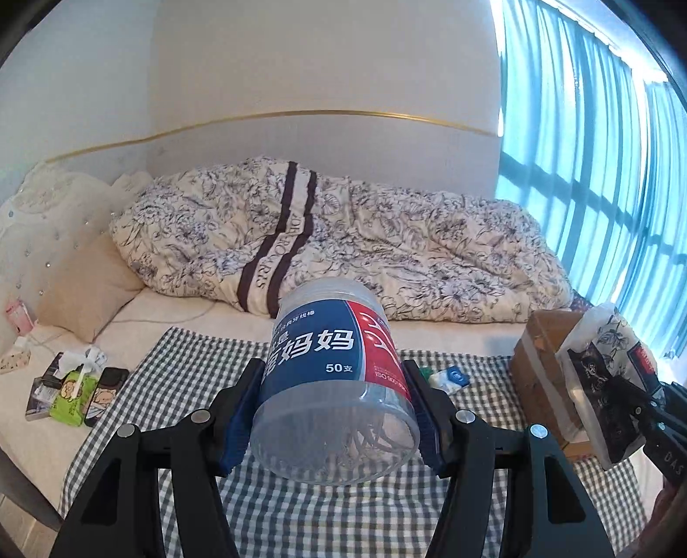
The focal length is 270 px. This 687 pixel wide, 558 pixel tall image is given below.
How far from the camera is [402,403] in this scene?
0.076 metres

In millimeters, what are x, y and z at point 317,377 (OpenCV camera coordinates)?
(-8, 30, 77)

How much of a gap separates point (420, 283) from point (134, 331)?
789 millimetres

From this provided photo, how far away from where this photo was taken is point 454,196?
963 millimetres

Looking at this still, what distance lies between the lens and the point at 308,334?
0.320 feet

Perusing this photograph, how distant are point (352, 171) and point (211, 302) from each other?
92.2 cm

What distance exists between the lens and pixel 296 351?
0.297ft

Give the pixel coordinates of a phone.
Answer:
(103, 394)

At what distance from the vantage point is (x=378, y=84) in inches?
42.03

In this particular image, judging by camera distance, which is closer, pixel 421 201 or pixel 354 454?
pixel 354 454

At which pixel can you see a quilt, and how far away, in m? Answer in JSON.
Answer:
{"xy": [342, 240], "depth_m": 0.914}

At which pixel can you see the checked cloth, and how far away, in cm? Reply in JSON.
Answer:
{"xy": [176, 371], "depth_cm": 46.1}

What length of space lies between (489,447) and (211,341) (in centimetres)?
61.6

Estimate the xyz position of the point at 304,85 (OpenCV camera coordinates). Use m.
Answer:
(-0.183, -0.977, 1.091)

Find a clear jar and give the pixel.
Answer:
[329, 381]

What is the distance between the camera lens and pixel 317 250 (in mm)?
837

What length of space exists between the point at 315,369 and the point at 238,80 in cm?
158.1

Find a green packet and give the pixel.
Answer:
(73,396)

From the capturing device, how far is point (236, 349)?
0.548 metres

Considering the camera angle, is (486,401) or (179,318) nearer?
(486,401)

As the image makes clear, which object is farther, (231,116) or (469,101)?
(231,116)

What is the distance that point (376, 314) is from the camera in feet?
0.392
